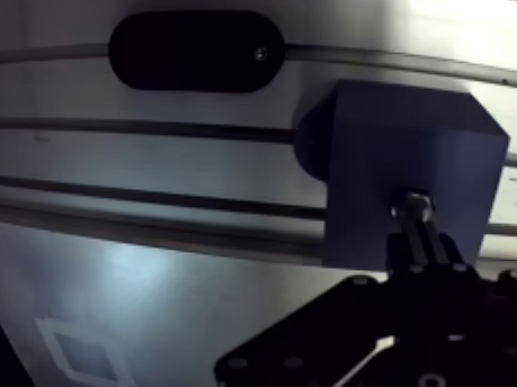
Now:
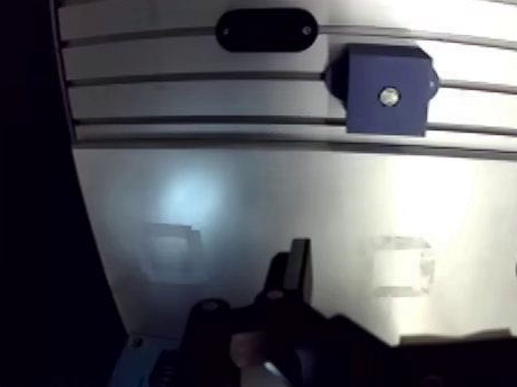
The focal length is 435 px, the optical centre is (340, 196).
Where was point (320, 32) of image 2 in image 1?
[288, 57]
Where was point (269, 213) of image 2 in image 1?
[211, 334]
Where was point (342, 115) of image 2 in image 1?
[323, 206]
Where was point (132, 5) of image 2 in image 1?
[2, 8]
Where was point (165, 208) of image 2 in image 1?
[71, 306]
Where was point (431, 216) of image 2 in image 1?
hidden
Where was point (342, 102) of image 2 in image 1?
[326, 184]
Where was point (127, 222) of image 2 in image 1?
[31, 312]
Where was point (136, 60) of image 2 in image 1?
[11, 95]
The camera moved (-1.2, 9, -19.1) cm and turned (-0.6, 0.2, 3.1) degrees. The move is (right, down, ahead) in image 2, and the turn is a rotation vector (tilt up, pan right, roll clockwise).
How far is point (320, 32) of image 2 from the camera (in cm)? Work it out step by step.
Same point in image 1: (288, 57)
Lens distortion: too large to triangulate
Depth ≈ 42.0 cm
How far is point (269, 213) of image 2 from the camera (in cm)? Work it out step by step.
Same point in image 1: (211, 334)
Lens distortion: too large to triangulate
Depth ≈ 50.7 cm
